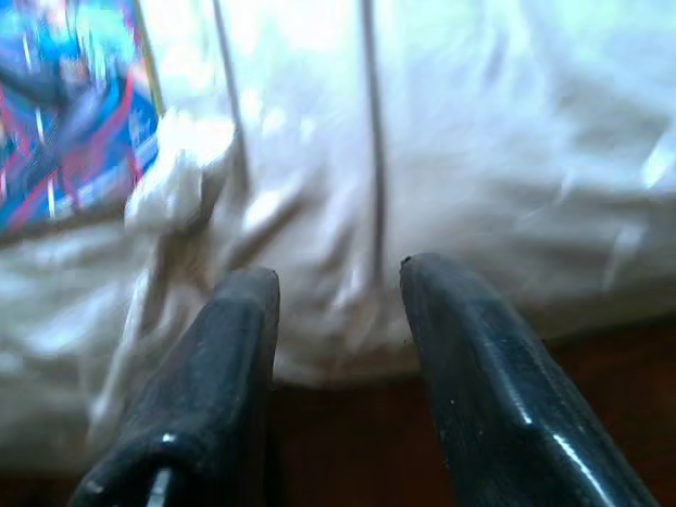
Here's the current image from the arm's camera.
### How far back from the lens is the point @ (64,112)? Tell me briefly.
Estimated at 28 centimeters.

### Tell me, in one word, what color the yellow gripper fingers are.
Black

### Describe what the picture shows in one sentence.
Two black gripper fingers reach toward a blurry, wrinkled, whitish surface with a crumpled white wad on it, beside a colorful blue and pink patterned item and above a dark reddish-brown area.

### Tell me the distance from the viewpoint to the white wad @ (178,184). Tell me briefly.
26 centimeters, roughly.

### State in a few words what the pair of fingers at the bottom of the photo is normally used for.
Grasping and holding objects

